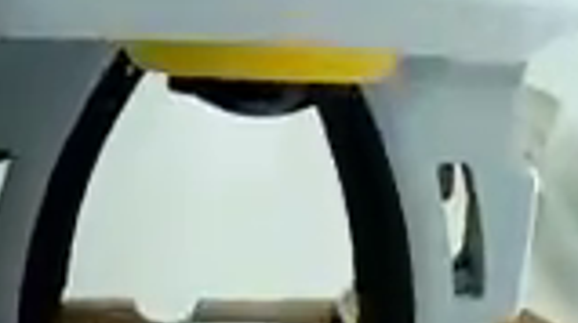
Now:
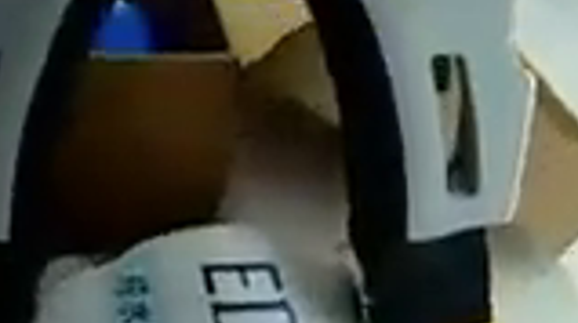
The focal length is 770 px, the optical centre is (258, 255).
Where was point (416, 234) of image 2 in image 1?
moved
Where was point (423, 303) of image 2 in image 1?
moved
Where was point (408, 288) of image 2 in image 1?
moved
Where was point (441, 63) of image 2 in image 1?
moved
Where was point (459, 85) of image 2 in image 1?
moved
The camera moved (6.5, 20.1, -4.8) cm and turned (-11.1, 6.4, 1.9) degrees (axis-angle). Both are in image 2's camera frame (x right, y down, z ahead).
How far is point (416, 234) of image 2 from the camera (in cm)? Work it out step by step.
In image 1: it moved, so can't triangulate
Estimated depth ≈ 13.7 cm
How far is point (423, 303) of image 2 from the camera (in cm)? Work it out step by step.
In image 1: it moved, so can't triangulate
Estimated depth ≈ 14.3 cm
